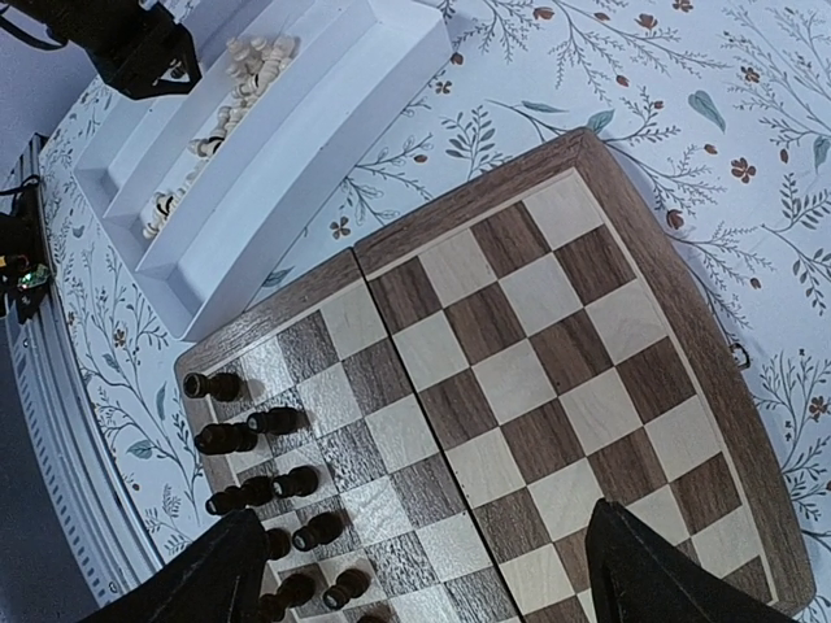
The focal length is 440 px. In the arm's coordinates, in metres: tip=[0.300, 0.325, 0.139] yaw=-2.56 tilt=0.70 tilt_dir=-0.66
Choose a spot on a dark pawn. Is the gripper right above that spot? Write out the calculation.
Dark pawn: pixel (325, 528)
Spot straight below the gripper: (484, 468)
Gap right in the picture: about -0.079 m
Gap up in the picture: about -0.032 m
Picture right, in the arm's axes = (cos(yaw), sin(yaw)) = (cos(-2.56), sin(-2.56)) = (-0.836, -0.549)
Picture up, in the arm's axes = (-sin(yaw), cos(yaw)) = (0.549, -0.836)
Move = gap right * picture right + gap up * picture up = -0.079 * (-0.836, -0.549) + (-0.032) * (0.549, -0.836) = (0.048, 0.070) m
Target = tip + move = (0.300, 0.325) + (0.048, 0.070) = (0.348, 0.395) m
Distance to move = sqrt(0.048^2 + 0.070^2) = 0.085 m
Lined up (within 0.02 m)? 0.085 >= 0.02, so no
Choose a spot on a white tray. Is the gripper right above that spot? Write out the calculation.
White tray: pixel (368, 55)
Spot straight below the gripper: (484, 468)
Gap right in the picture: about -0.067 m
Gap up in the picture: about 0.273 m
Picture right, in the arm's axes = (cos(yaw), sin(yaw)) = (cos(-2.56), sin(-2.56)) = (-0.836, -0.549)
Picture up, in the arm's axes = (-sin(yaw), cos(yaw)) = (0.549, -0.836)
Move = gap right * picture right + gap up * picture up = -0.067 * (-0.836, -0.549) + 0.273 * (0.549, -0.836) = (0.206, -0.191) m
Target = tip + move = (0.300, 0.325) + (0.206, -0.191) = (0.506, 0.134) m
Distance to move = sqrt(0.206^2 + (-0.191)^2) = 0.281 m
Lined up (within 0.02 m)? 0.281 >= 0.02, so no
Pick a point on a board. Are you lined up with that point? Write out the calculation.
Board: pixel (509, 362)
Spot straight below the gripper: (484, 468)
Gap right in the picture: about 0.012 m
Gap up in the picture: about 0.048 m
Picture right, in the arm's axes = (cos(yaw), sin(yaw)) = (cos(-2.56), sin(-2.56)) = (-0.836, -0.549)
Picture up, in the arm's axes = (-sin(yaw), cos(yaw)) = (0.549, -0.836)
Move = gap right * picture right + gap up * picture up = 0.012 * (-0.836, -0.549) + 0.048 * (0.549, -0.836) = (0.016, -0.047) m
Target = tip + move = (0.300, 0.325) + (0.016, -0.047) = (0.316, 0.278) m
Distance to move = sqrt(0.016^2 + (-0.047)^2) = 0.050 m
Lined up (within 0.02 m)? 0.050 >= 0.02, so no
